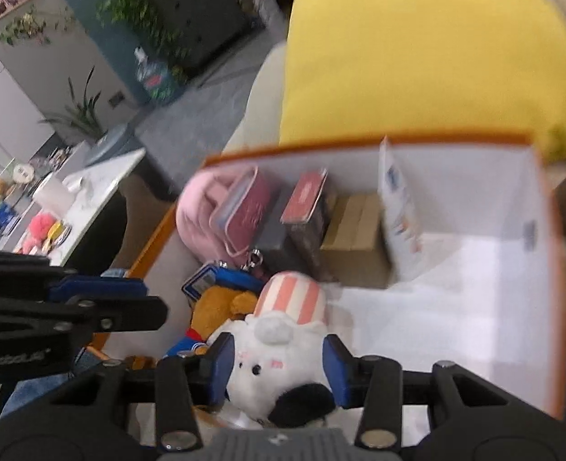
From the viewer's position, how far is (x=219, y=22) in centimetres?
298.6

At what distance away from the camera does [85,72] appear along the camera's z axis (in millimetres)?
2111

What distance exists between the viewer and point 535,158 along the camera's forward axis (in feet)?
0.53

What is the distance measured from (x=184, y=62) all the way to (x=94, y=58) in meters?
0.85

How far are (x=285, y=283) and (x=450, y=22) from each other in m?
0.33

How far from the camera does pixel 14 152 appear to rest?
1.72 metres

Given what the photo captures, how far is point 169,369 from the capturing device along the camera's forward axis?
8.2cm

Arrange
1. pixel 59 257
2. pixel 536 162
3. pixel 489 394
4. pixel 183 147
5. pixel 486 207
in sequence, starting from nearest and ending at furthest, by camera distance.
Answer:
pixel 489 394 < pixel 536 162 < pixel 486 207 < pixel 59 257 < pixel 183 147

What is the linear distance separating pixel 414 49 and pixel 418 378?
34.7 cm

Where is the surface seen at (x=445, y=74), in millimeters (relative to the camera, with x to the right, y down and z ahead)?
(167, -164, 294)

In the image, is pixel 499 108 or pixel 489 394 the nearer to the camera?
pixel 489 394

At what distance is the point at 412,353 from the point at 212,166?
23.5 centimetres

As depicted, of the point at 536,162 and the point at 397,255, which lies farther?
the point at 397,255

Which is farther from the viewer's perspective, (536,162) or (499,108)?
(499,108)

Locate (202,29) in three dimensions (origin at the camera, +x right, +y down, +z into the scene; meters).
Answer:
(-0.766, -1.976, 2.824)

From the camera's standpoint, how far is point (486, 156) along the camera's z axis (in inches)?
7.59

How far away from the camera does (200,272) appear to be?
287 millimetres

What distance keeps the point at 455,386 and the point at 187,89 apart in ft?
10.04

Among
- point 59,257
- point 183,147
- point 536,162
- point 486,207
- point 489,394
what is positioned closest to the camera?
point 489,394

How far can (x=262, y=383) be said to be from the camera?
0.18 metres

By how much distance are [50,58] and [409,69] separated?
8.739ft

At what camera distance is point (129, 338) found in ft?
0.78

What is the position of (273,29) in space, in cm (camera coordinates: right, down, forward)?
(-9.6, -209.8, 308.4)
